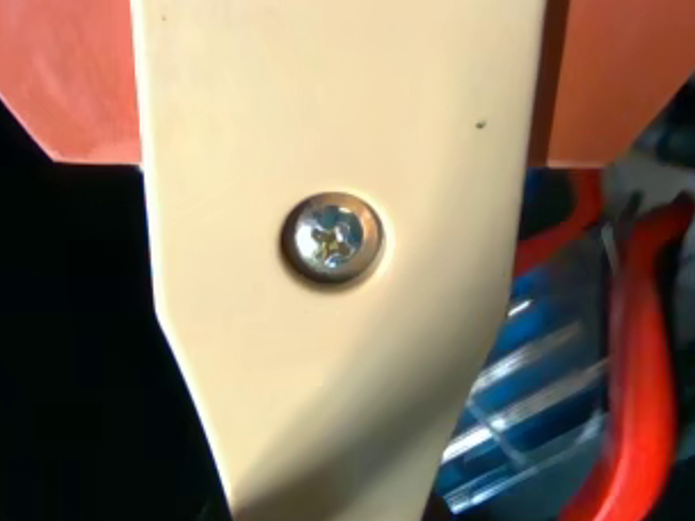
Pixel 481,321 is how far from the camera? Measure in inches.
Answer:
I'd estimate 2.9 inches.
How far does the camera sit from pixel 394,446? Measure in inches.
Answer:
About 3.0 inches from the camera.
Depth of pixel 428,289 from the viewer? Measure in inches.
Answer:
It's about 2.8 inches away.
In the actual world, pixel 403,446 is how far from pixel 284,133? Measure in inches.
Answer:
~1.4 inches
